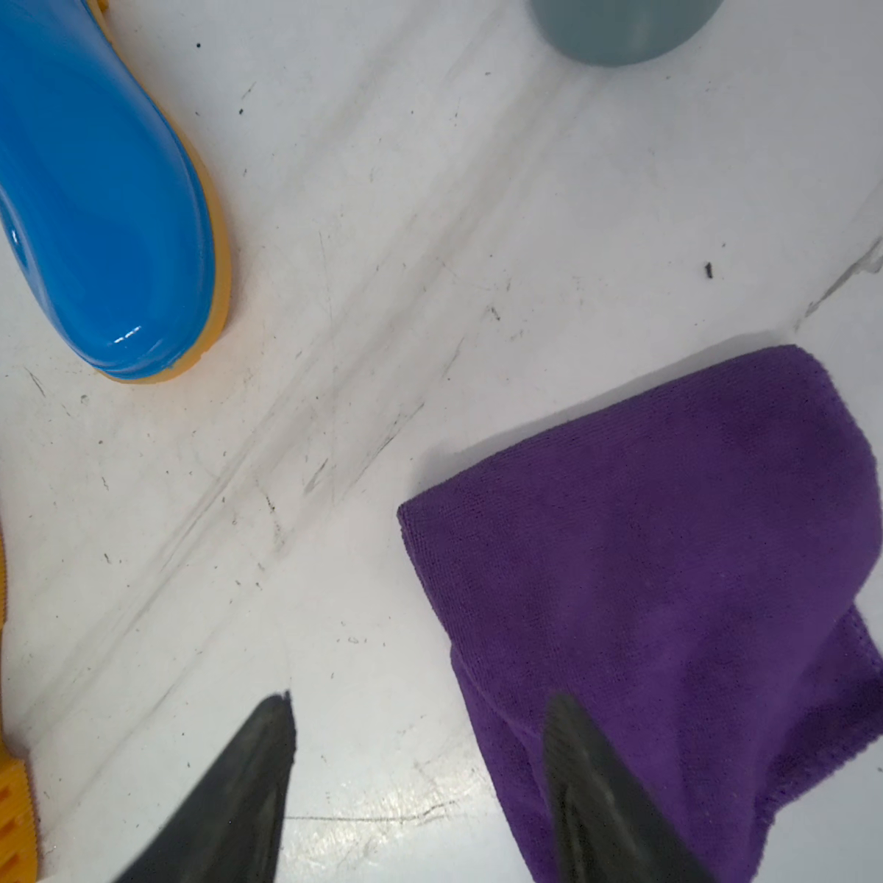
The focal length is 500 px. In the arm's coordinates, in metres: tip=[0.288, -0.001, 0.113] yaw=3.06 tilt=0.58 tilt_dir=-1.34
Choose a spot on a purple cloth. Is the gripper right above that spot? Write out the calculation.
Purple cloth: pixel (650, 550)
Where the gripper would land: (469, 621)
Gap right in the image ≈ 0.059 m
Gap up in the image ≈ 0.023 m
Image right, in the arm's axes = (cos(yaw), sin(yaw)) = (cos(3.06), sin(3.06)) = (-0.997, 0.082)
Image up, in the arm's axes = (-sin(yaw), cos(yaw)) = (-0.082, -0.997)
Move = gap right × image right + gap up × image up = 0.059 × (-0.997, 0.082) + 0.023 × (-0.082, -0.997) = (-0.061, -0.018) m
Goal = tip + move = (0.288, -0.001) + (-0.061, -0.018) = (0.227, -0.019) m
Distance to move = √((-0.061)² + (-0.018)²) = 0.064 m
Lined up (within 0.02 m)? 0.064 ≥ 0.02, so no
